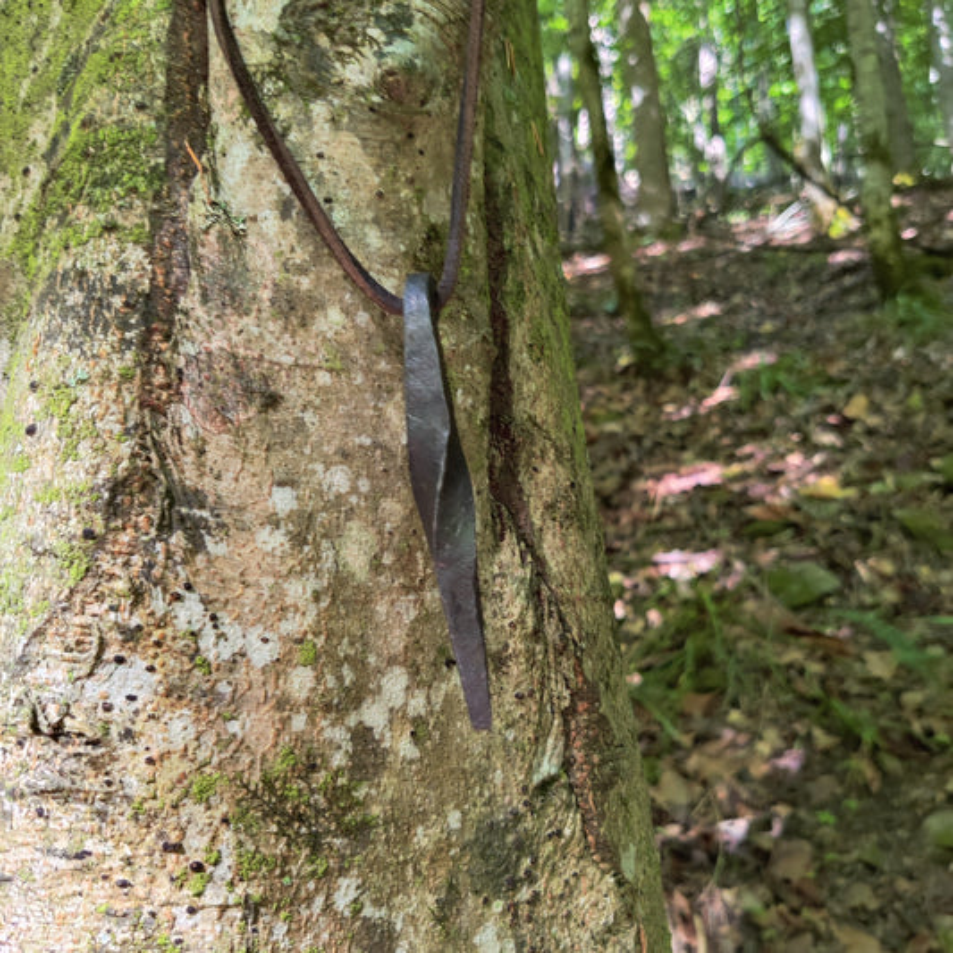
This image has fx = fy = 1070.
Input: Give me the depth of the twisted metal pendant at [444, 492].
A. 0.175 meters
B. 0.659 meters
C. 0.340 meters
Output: A.
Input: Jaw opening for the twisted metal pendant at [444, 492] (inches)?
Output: 0.4 inches
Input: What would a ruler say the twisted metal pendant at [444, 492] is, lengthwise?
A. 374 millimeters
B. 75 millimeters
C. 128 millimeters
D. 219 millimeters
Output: B.
